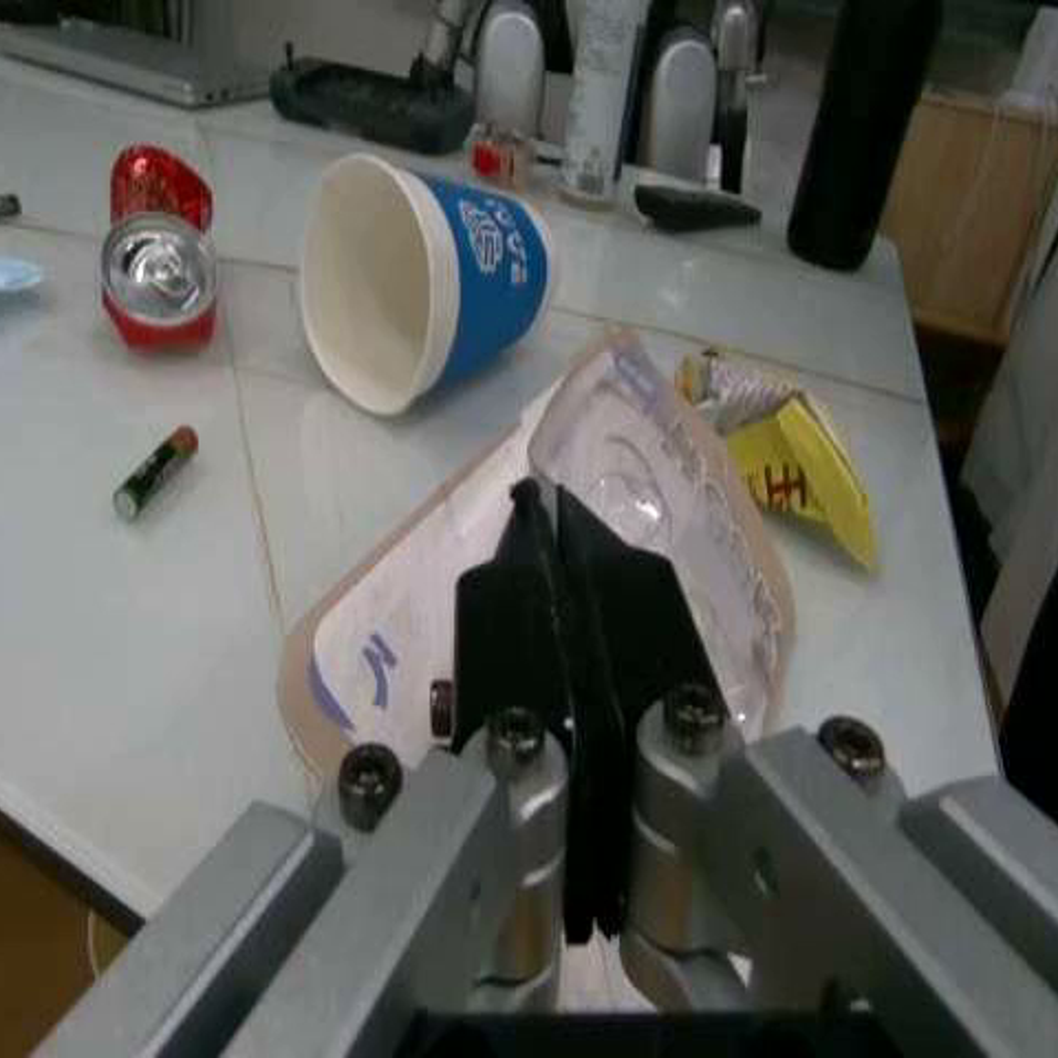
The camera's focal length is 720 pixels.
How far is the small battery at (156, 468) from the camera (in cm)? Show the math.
True size ≈ 4.1 cm
Opposite edges: (116, 514), (193, 428)
Size in the image = √((193 - 116)² + (514 - 428)²) = 115 px
Distance from the camera = focal length · true size / size in the image = 720 · 4.1 / 115 = 25.7 cm
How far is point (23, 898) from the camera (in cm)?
99.1
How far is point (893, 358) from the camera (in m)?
0.470
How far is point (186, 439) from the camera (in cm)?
28.1
